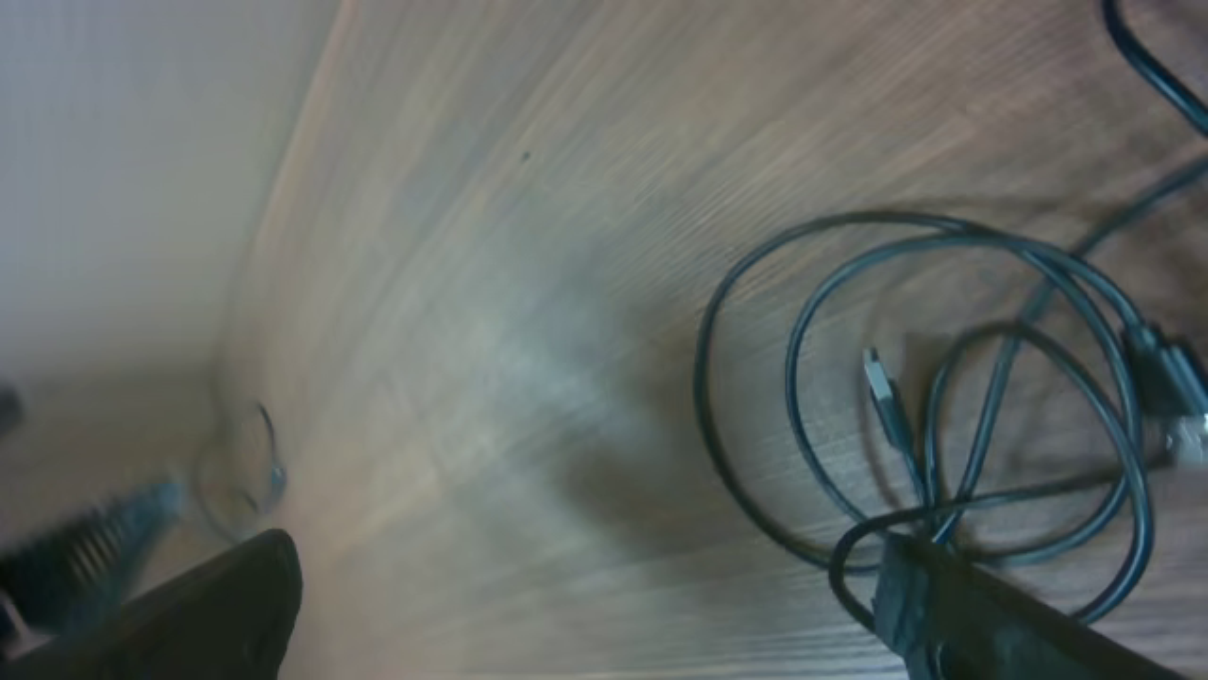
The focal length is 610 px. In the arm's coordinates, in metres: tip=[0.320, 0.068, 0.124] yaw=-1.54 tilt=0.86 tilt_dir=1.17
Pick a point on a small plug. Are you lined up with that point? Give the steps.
Small plug: pixel (882, 388)
Spot straight below the gripper: (906, 426)
Error right in the picture ≈ -0.005 m
Error up in the picture ≈ 0.011 m
Picture right, in the arm's axes = (cos(yaw), sin(yaw)) = (cos(-1.54), sin(-1.54)) = (0.031, -1.000)
Picture up, in the arm's axes = (-sin(yaw), cos(yaw)) = (1.000, 0.031)
Move = error right × picture right + error up × picture up = -0.005 × (0.031, -1.000) + 0.011 × (1.000, 0.031) = (0.011, 0.005) m
New position = tip + move = (0.320, 0.068) + (0.011, 0.005) = (0.331, 0.073) m
Distance to move = √(0.011² + 0.005²) = 0.012 m
Lined up (within 0.02 m)? 0.012 < 0.02, so yes
